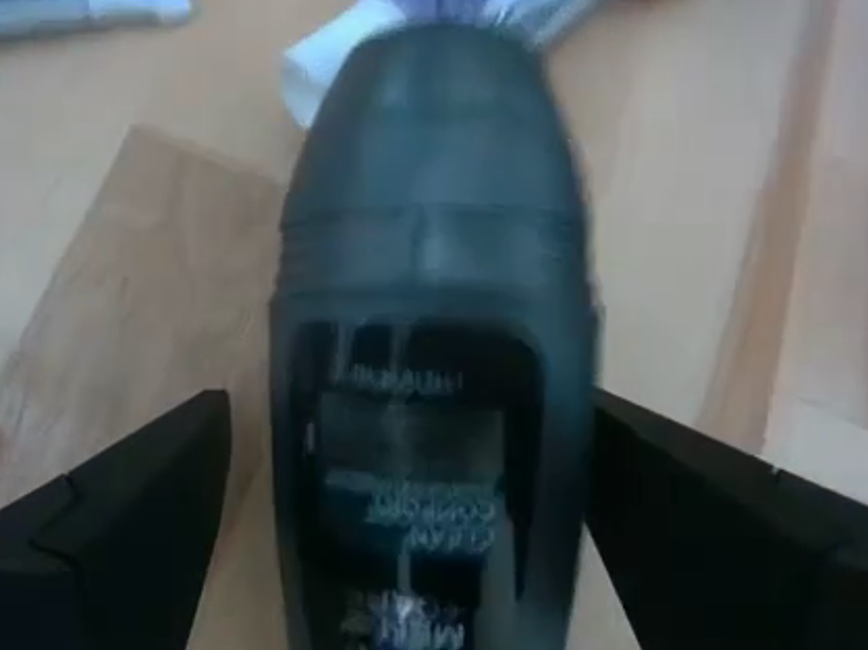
How far must the fingertips go to be at the roll-on at pixel (432, 302)? Round it. Reply in plain English.
=> The gap is 4 centimeters.
